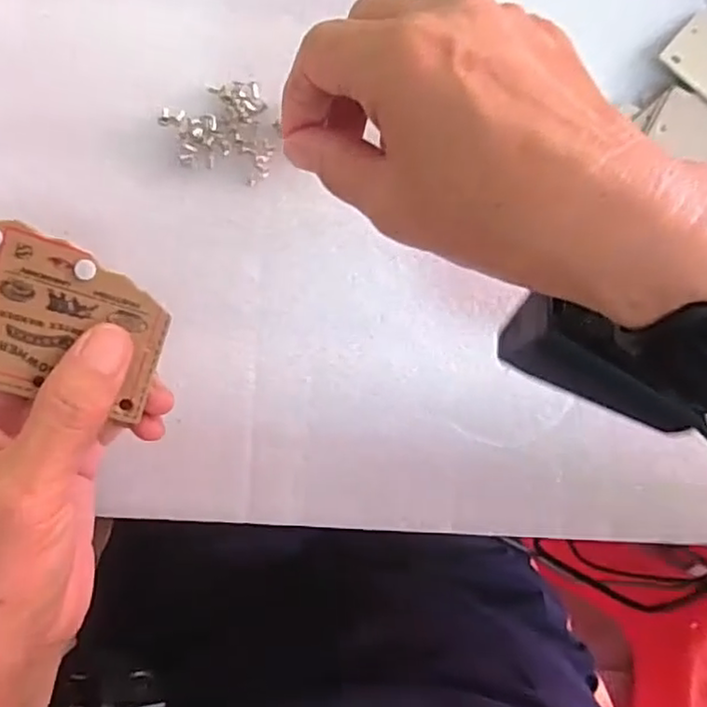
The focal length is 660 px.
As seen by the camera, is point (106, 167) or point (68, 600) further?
point (106, 167)

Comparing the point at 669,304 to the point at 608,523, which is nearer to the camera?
the point at 669,304

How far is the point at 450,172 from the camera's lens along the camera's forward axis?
19.6 cm

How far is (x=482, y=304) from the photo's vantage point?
0.305m

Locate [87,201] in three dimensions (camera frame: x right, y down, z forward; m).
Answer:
(-0.116, -0.066, 0.275)

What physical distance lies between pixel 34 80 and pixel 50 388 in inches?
6.29

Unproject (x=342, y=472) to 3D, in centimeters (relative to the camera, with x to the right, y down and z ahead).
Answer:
(-0.6, 5.2, 28.7)

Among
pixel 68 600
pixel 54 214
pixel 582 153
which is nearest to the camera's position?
pixel 582 153

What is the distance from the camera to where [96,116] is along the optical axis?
281 millimetres

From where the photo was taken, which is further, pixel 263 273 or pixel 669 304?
pixel 263 273

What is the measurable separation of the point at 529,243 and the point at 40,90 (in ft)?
0.727

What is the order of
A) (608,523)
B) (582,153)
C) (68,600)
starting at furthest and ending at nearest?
(608,523) > (68,600) > (582,153)

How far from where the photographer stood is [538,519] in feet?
0.976

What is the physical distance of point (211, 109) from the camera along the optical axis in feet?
0.953

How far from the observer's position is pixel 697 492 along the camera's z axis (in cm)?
31.3

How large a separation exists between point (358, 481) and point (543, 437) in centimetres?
8.3

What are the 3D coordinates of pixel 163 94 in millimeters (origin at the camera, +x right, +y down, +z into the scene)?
(-86, -115, 288)

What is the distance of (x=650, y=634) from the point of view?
656mm

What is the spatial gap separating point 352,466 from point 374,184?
124 mm

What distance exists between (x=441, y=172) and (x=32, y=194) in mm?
180

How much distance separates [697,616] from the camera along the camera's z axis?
633 mm

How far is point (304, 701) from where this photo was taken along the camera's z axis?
29.2 centimetres
